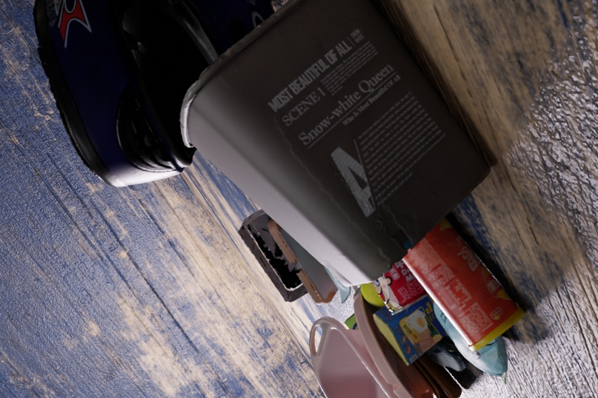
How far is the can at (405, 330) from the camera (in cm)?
100.3
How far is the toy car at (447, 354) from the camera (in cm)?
105.4
